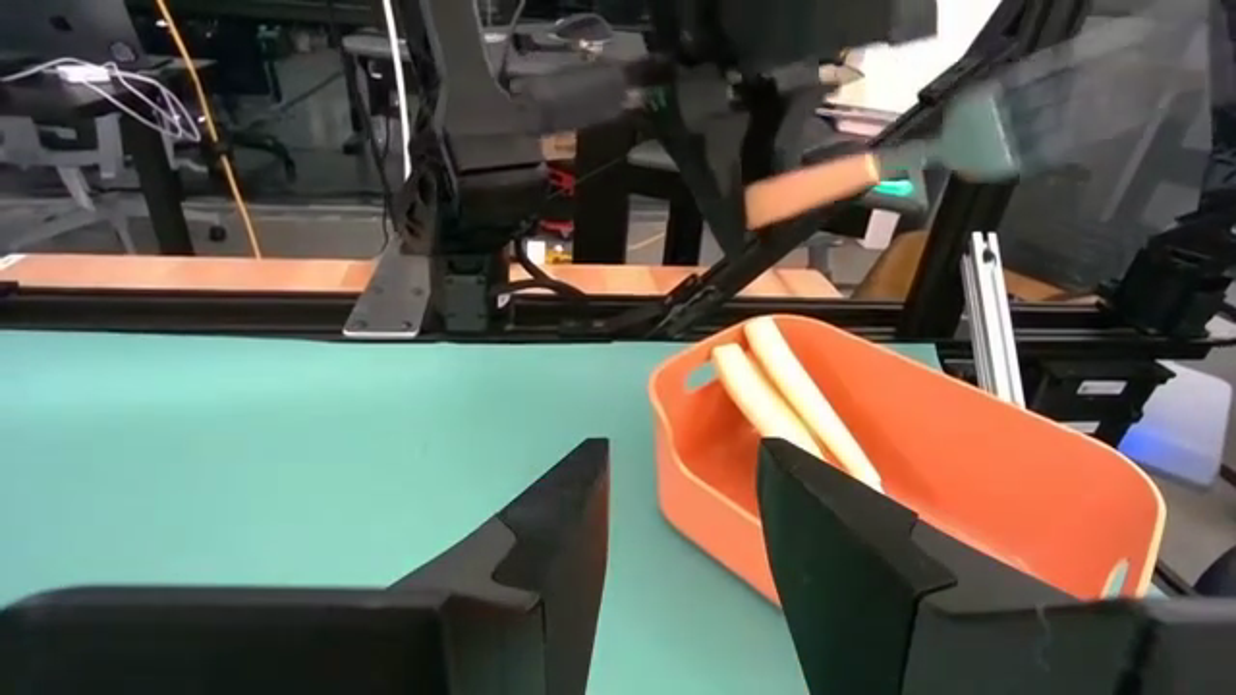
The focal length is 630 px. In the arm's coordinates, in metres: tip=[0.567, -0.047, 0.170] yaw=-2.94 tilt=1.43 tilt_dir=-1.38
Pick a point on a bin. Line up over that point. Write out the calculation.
Bin: pixel (1005, 481)
Where the gripper would land: below the image
Error right in the image ≈ 0.194 m
Error up in the image ≈ 0.162 m
Image right, in the arm's axes = (cos(yaw), sin(yaw)) = (cos(-2.94), sin(-2.94)) = (-0.980, -0.200)
Image up, in the arm's axes = (-sin(yaw), cos(yaw)) = (0.200, -0.980)
Move = error right × image right + error up × image up = 0.194 × (-0.980, -0.200) + 0.162 × (0.200, -0.980) = (-0.158, -0.198) m
Goal = tip + move = (0.567, -0.047) + (-0.158, -0.198) = (0.409, -0.245) m
Length of the move = √((-0.158)² + (-0.198)²) = 0.253 m
Lined up already (within 0.02 m)? 0.253 ≥ 0.02, so no
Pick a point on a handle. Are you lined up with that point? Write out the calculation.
Handle: pixel (812, 190)
Where the gripper would land: below the image
Error right in the image ≈ 0.067 m
Error up in the image ≈ 0.180 m
Image right, in the arm's axes = (cos(yaw), sin(yaw)) = (cos(-2.94), sin(-2.94)) = (-0.980, -0.200)
Image up, in the arm's axes = (-sin(yaw), cos(yaw)) = (0.200, -0.980)
Move = error right × image right + error up × image up = 0.067 × (-0.980, -0.200) + 0.180 × (0.200, -0.980) = (-0.030, -0.190) m
Goal = tip + move = (0.567, -0.047) + (-0.030, -0.190) = (0.537, -0.237) m
Length of the move = √((-0.030)² + (-0.190)²) = 0.192 m
Lined up (within 0.02 m)? 0.192 ≥ 0.02, so no
